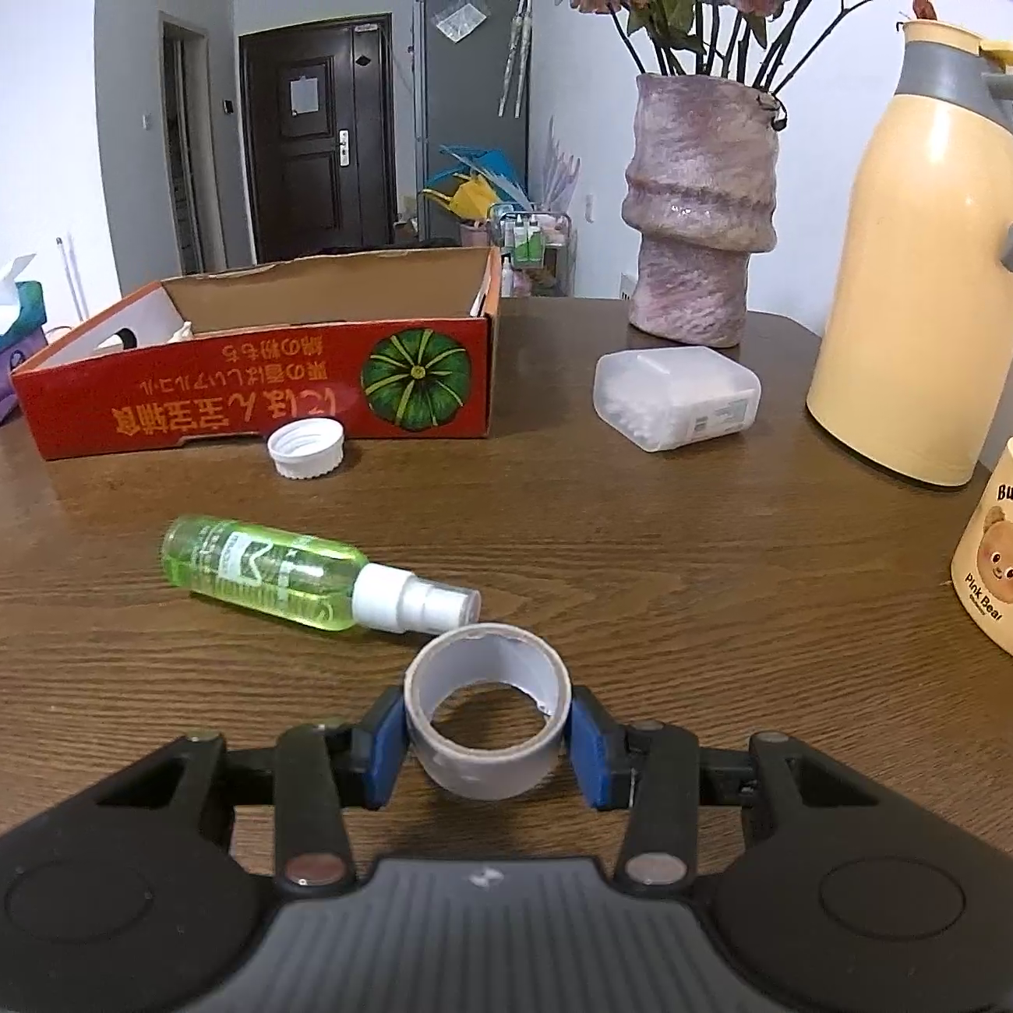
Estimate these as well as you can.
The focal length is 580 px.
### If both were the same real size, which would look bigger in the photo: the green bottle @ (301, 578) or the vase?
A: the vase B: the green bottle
B

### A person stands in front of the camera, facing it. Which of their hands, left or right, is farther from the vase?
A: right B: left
A

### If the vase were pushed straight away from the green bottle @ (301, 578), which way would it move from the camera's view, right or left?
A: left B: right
B

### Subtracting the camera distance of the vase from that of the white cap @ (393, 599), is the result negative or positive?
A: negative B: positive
A

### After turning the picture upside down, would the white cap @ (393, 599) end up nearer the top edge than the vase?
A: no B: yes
B

